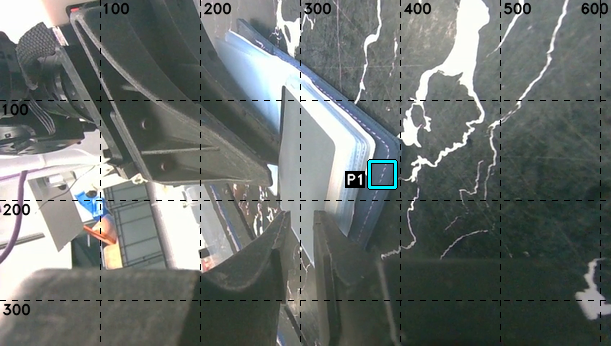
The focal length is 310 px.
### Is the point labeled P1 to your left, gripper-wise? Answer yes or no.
No

